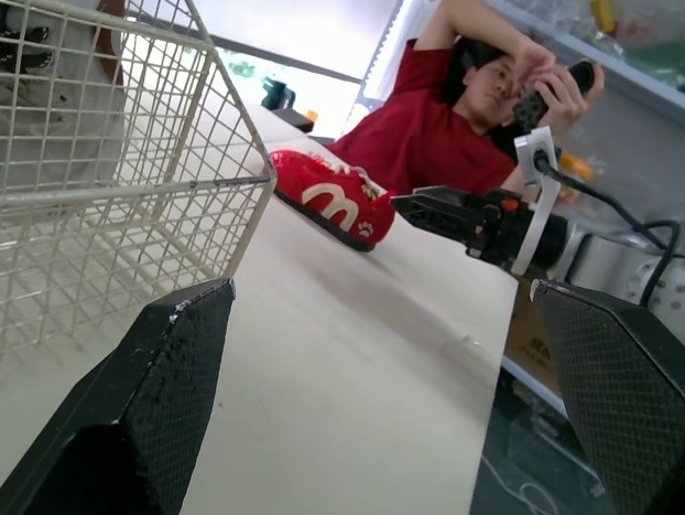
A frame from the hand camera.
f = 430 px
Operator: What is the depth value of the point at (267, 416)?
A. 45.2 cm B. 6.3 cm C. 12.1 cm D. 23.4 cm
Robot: D
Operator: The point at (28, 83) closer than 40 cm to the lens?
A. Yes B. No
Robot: A
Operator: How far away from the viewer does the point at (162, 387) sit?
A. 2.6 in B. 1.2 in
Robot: A
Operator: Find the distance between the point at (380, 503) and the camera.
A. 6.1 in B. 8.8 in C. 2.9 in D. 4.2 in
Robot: B
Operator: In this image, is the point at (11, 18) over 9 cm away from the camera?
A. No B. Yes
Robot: B
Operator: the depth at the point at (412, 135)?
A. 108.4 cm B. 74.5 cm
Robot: A
